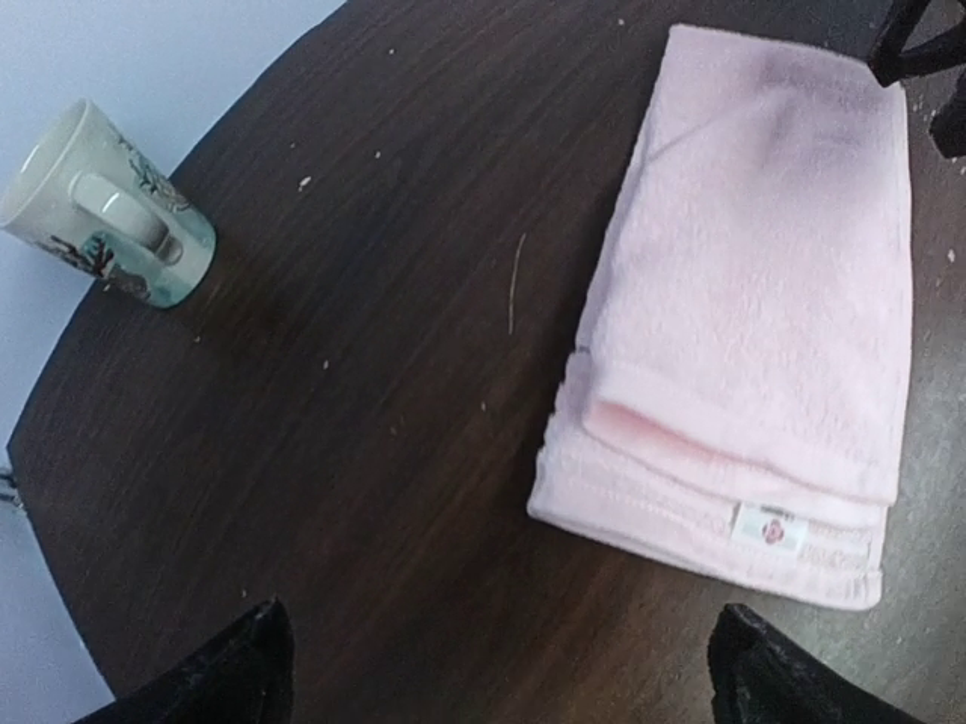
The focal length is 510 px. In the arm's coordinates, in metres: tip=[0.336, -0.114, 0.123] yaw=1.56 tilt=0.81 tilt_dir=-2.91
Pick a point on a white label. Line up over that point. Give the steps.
White label: at (770, 528)
Spot straight below the gripper: (566, 600)
Error right in the picture ≈ 0.084 m
Error up in the picture ≈ 0.024 m
Picture right, in the arm's axes = (cos(yaw), sin(yaw)) = (cos(1.56), sin(1.56)) = (0.011, 1.000)
Picture up, in the arm's axes = (-sin(yaw), cos(yaw)) = (-1.000, 0.011)
Move = error right × picture right + error up × picture up = 0.084 × (0.011, 1.000) + 0.024 × (-1.000, 0.011) = (-0.023, 0.084) m
Goal = tip + move = (0.336, -0.114) + (-0.023, 0.084) = (0.313, -0.030) m
Length of the move = √((-0.023)² + 0.084²) = 0.087 m
Lined up before moving (within 0.02 m)? 0.087 ≥ 0.02, so no
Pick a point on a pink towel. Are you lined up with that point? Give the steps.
Pink towel: at (726, 429)
Spot straight below the gripper: (566, 600)
Error right in the picture ≈ 0.066 m
Error up in the picture ≈ 0.063 m
Picture right, in the arm's axes = (cos(yaw), sin(yaw)) = (cos(1.56), sin(1.56)) = (0.011, 1.000)
Picture up, in the arm's axes = (-sin(yaw), cos(yaw)) = (-1.000, 0.011)
Move = error right × picture right + error up × picture up = 0.066 × (0.011, 1.000) + 0.063 × (-1.000, 0.011) = (-0.062, 0.067) m
Goal = tip + move = (0.336, -0.114) + (-0.062, 0.067) = (0.274, -0.047) m
Length of the move = √((-0.062)² + 0.067²) = 0.091 m
Lined up (within 0.02 m)? 0.091 ≥ 0.02, so no
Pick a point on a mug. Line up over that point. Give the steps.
Mug: at (85, 199)
Spot straight below the gripper: (566, 600)
Error right in the picture ≈ -0.212 m
Error up in the picture ≈ 0.164 m
Picture right, in the arm's axes = (cos(yaw), sin(yaw)) = (cos(1.56), sin(1.56)) = (0.011, 1.000)
Picture up, in the arm's axes = (-sin(yaw), cos(yaw)) = (-1.000, 0.011)
Move = error right × picture right + error up × picture up = -0.212 × (0.011, 1.000) + 0.164 × (-1.000, 0.011) = (-0.166, -0.210) m
Goal = tip + move = (0.336, -0.114) + (-0.166, -0.210) = (0.170, -0.324) m
Length of the move = √((-0.166)² + (-0.210)²) = 0.268 m
Lined up before moving (within 0.02 m)? 0.268 ≥ 0.02, so no
